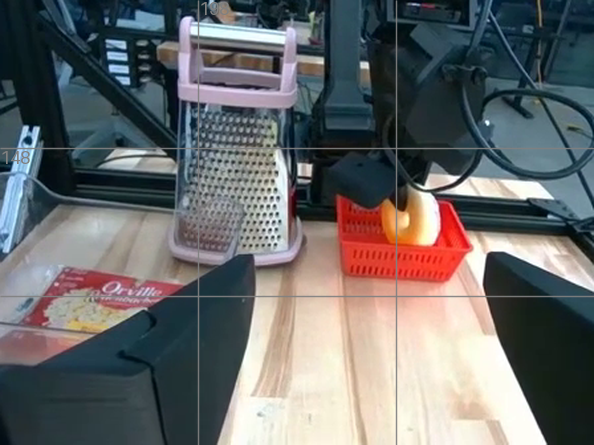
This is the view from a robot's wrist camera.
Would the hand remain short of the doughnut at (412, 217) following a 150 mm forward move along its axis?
Yes
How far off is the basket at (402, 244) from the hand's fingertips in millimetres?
406 mm
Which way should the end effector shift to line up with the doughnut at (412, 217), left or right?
Right
